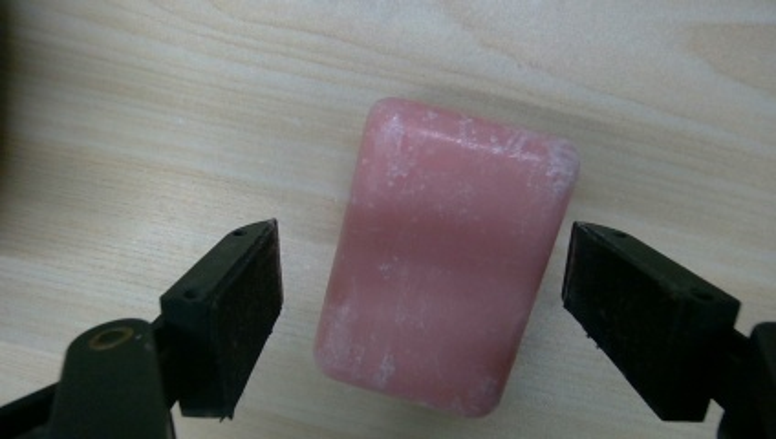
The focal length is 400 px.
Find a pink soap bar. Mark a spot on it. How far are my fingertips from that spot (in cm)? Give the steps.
Where the fingertips would meet: at (418, 242), depth ≈ 11.2 cm
Pink soap bar: at (463, 178), depth ≈ 9.4 cm
Ahead = object depth - fingertip depth = 9.4 - 11.2 = -1.8 cm
Right of the fingertips ≈ 0.9 cm
Down from the fingertips ≈ -1.6 cm
Total distance = √(ahead² + right² + down²) = √((-1.8)² + 0.9² + (-1.6)²) = 2.6 cm
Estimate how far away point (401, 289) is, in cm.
10.0
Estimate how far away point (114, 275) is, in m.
0.14
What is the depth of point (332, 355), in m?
0.11
